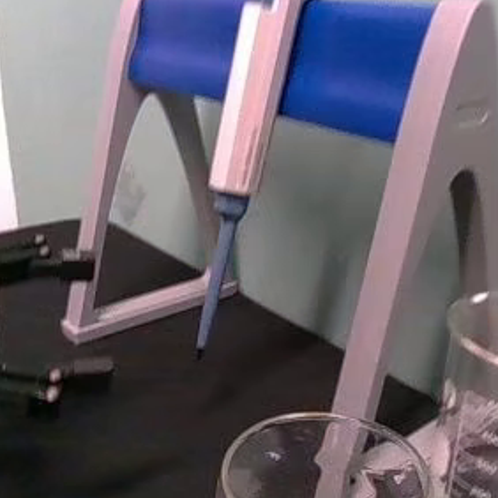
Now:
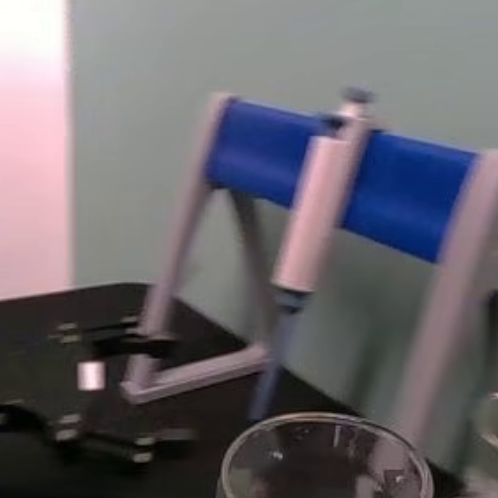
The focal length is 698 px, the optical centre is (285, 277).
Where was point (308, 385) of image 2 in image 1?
[266, 310]
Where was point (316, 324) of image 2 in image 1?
[269, 238]
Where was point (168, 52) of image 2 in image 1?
out of view
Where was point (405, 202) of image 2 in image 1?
[353, 76]
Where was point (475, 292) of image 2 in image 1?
[441, 173]
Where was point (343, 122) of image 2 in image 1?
out of view
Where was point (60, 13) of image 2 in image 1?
out of view
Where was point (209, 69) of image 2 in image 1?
out of view
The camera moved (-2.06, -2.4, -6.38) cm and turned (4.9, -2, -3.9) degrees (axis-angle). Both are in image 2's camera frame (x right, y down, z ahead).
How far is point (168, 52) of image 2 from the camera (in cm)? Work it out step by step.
Match in image 1: out of view, so can't triangulate
Depth ≈ 82.0 cm
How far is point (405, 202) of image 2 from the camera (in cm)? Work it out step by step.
Match in image 1: (353, 76)
Lens distortion: small
Without the rotation = (353, 76) rotated by (-4.9, 2, 3.9) degrees = (387, 144)
Disparity in y = 144 − 202 = -58 px
Pixels from centre = 144 − 277 = -133 px
Depth = (focal length × move down − pixels from centre × move ahead) ÷ disparity = (698 × (-2.4) − (-133) × (-6.38)) ÷ (-58) = (-1675.2 − 848.54) ÷ (-58) = -2523.74 ÷ (-58) = 43.5 cm
